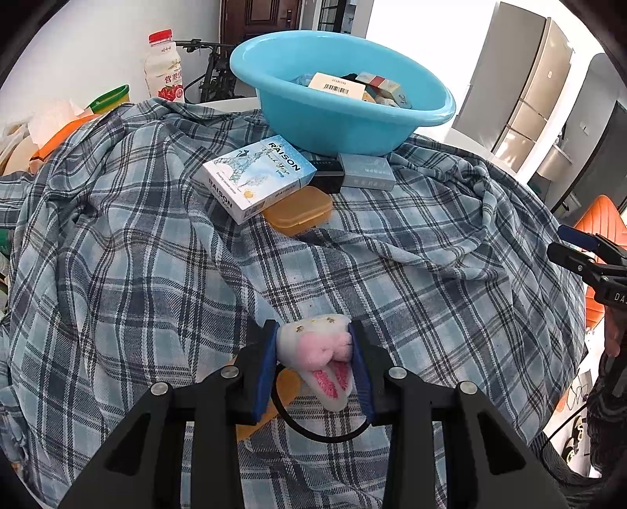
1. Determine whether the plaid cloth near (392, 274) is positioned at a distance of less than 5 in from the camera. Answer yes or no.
No
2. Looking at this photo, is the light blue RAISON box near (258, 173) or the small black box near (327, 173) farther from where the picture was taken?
small black box
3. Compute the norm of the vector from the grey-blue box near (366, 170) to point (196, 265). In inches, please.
8.0
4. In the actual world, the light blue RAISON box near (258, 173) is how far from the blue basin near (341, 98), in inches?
3.8
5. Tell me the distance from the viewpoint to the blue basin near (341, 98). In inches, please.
6.7
